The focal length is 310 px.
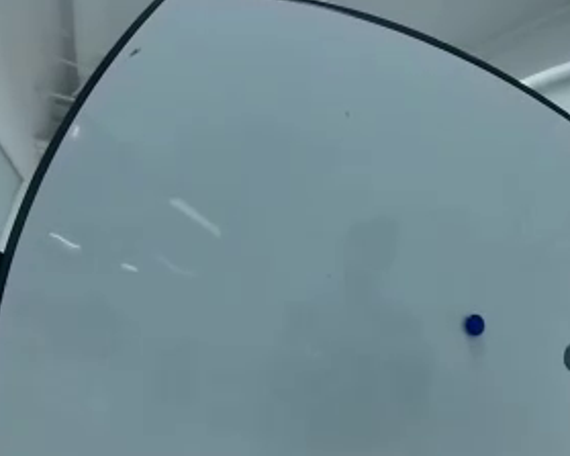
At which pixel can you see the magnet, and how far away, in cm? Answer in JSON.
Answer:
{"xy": [475, 326], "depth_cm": 34.5}

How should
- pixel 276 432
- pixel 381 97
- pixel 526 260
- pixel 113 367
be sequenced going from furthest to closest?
pixel 381 97, pixel 526 260, pixel 113 367, pixel 276 432

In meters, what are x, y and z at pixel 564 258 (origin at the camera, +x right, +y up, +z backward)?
(0.457, -0.015, -0.388)

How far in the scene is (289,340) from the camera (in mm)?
348

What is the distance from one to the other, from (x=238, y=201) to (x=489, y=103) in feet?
1.546

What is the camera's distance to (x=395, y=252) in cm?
38.9

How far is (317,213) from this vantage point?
0.410m

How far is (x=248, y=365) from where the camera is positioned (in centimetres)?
33.9

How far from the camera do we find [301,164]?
43.9 centimetres

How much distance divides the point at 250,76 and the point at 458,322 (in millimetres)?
474

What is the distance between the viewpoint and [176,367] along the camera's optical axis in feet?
1.118

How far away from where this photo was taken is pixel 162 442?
307mm

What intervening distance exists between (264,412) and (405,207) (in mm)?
323

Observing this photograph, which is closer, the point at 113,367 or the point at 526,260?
the point at 113,367

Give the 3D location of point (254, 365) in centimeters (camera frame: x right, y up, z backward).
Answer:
(-4.1, -15.3, -33.9)

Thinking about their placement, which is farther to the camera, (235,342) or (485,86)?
(485,86)

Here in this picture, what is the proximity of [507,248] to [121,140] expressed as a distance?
0.582 meters

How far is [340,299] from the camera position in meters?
0.366
